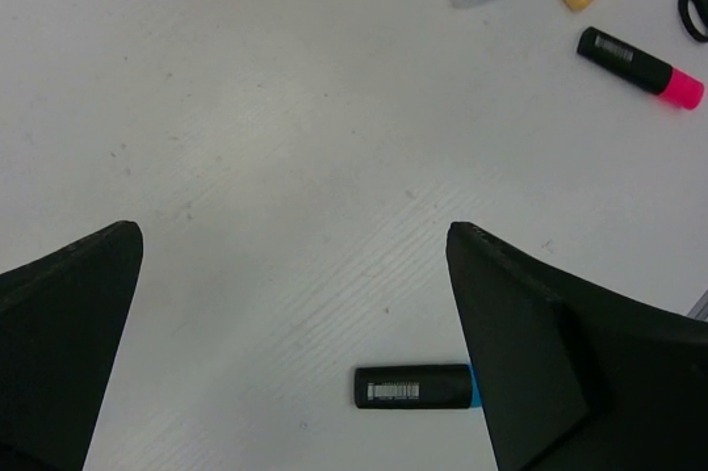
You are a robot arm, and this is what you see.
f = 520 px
As pictured, are the gripper fingers to the left or the right of the pink cap located at (x=683, y=91)?
A) left
B) right

A

Moving forward 50cm, would the gripper's fingertips go farther than the pink cap located at (x=683, y=91)?
A) Yes
B) No

A

